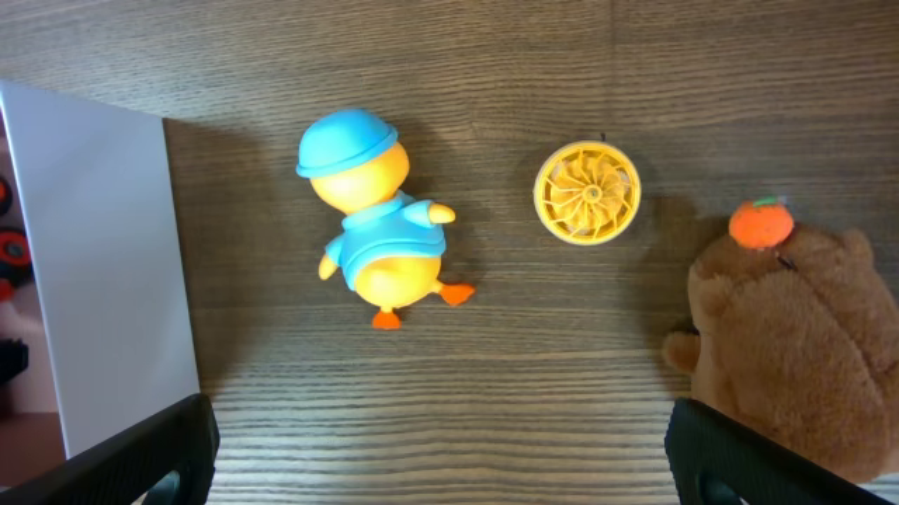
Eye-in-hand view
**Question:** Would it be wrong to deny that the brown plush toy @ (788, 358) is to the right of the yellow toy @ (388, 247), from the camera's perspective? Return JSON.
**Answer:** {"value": "yes"}

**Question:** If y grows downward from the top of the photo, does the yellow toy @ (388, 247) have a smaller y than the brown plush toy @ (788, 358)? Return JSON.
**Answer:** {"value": "yes"}

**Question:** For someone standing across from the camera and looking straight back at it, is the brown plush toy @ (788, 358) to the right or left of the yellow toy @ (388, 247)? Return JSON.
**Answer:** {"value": "left"}

